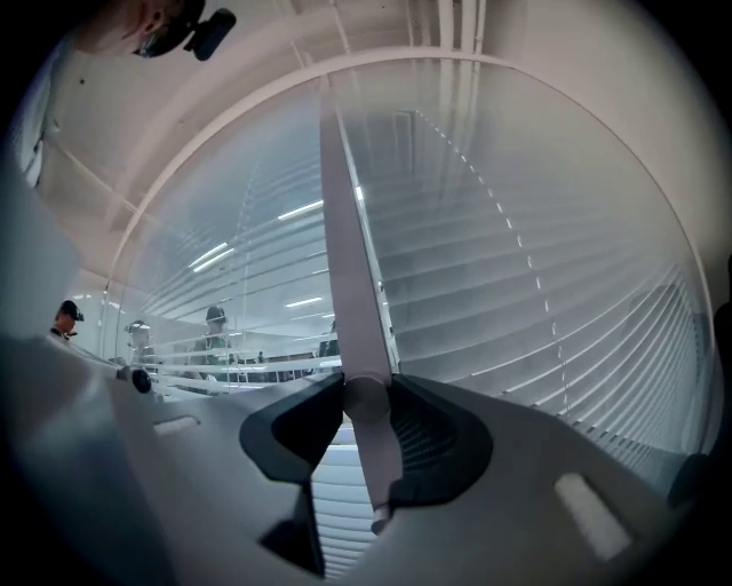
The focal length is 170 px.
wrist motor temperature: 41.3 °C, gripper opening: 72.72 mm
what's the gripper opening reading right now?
72.72 mm
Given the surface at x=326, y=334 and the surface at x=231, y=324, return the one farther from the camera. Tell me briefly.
Probably the surface at x=231, y=324.
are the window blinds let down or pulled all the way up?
the blinds are let down.
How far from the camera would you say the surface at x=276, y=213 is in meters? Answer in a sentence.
It's 0.224 m away.
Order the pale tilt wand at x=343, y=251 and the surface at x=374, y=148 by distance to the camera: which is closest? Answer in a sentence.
I'd say the pale tilt wand at x=343, y=251.
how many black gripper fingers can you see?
there are two black gripper fingers.
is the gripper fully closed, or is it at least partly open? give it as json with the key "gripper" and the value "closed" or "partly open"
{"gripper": "partly open"}
